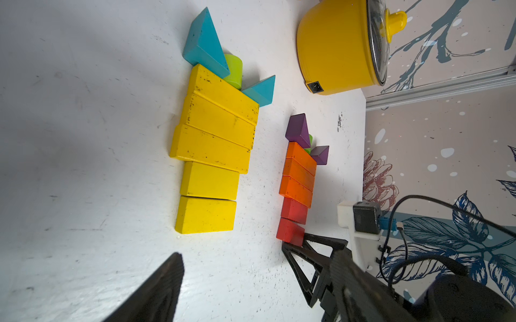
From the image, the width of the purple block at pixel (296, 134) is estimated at four centimetres.
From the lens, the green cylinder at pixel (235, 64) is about twenty-one centimetres away.
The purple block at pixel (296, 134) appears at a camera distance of thirty centimetres.
